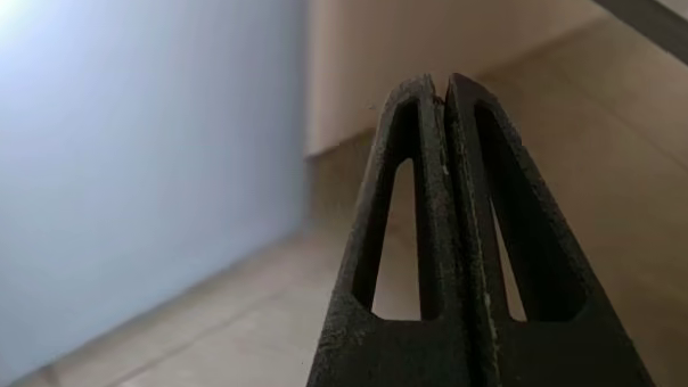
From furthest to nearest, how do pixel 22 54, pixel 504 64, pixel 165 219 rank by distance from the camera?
pixel 504 64 → pixel 165 219 → pixel 22 54

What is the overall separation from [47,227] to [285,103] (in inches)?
13.84

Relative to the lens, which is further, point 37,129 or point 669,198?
point 669,198

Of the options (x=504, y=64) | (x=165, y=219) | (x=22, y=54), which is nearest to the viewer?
(x=22, y=54)

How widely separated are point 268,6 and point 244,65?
3.49 inches

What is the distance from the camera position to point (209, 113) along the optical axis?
3.260ft

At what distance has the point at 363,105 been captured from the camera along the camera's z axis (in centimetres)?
133.6

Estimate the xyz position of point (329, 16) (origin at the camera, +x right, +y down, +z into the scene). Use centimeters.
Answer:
(-2.2, -27.2, 112.8)

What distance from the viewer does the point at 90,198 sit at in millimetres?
972

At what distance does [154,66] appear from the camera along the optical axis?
0.88 m

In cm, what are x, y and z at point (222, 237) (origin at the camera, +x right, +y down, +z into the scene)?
(-19.2, 6.7, 120.5)

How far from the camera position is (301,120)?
111.8 centimetres

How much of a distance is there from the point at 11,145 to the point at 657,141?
1234 mm

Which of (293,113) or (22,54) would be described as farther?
(293,113)

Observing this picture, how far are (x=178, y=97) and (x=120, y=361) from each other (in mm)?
479

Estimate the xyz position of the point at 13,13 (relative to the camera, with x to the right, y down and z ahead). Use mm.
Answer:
(-325, -178, 734)

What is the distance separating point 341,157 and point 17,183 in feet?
2.25

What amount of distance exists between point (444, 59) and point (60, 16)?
78.3 centimetres

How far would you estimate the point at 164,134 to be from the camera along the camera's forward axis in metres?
0.97

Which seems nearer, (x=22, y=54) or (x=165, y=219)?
(x=22, y=54)

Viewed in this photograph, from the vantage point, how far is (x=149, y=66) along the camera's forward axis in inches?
34.62

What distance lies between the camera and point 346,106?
4.294 feet

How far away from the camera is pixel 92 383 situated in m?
1.18
